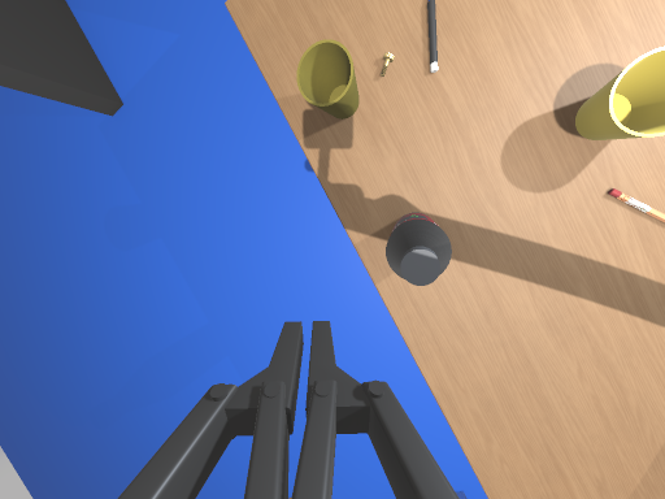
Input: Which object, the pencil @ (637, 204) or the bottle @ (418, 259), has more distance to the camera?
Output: The pencil
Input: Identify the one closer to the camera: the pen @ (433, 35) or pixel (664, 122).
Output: Pixel (664, 122)
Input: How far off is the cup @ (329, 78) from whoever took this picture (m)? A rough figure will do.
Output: 0.36m
